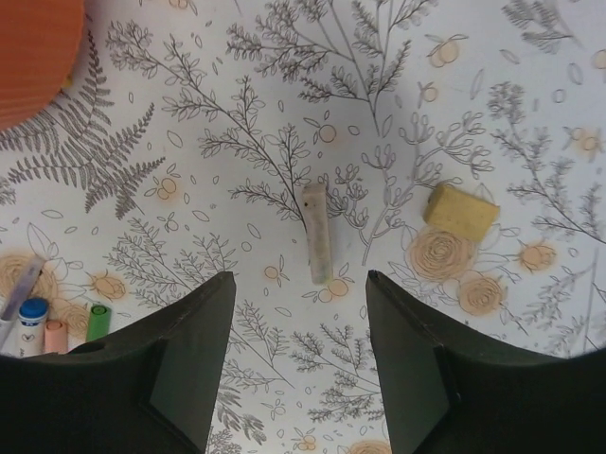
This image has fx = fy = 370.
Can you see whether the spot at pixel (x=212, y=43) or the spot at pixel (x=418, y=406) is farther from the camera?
spot at pixel (x=212, y=43)
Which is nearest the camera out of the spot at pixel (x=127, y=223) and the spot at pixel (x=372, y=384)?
spot at pixel (x=127, y=223)
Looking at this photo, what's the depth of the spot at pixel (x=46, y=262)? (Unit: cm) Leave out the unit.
23.3
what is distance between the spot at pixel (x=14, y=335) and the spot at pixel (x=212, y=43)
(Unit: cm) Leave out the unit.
23.9
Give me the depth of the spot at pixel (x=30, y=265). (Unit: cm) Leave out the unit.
23.1
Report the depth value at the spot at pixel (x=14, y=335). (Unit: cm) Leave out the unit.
25.6
